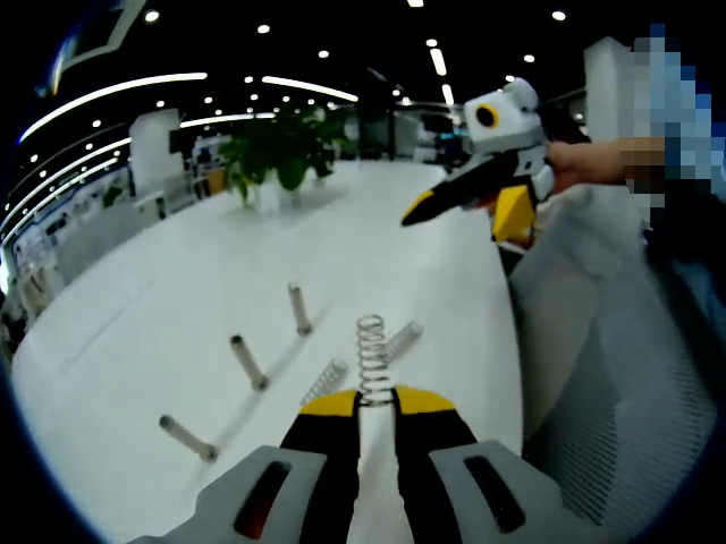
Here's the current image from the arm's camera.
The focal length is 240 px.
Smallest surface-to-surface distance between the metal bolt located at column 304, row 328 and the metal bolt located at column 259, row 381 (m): 0.06
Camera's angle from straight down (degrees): 58
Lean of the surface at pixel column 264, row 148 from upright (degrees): 11
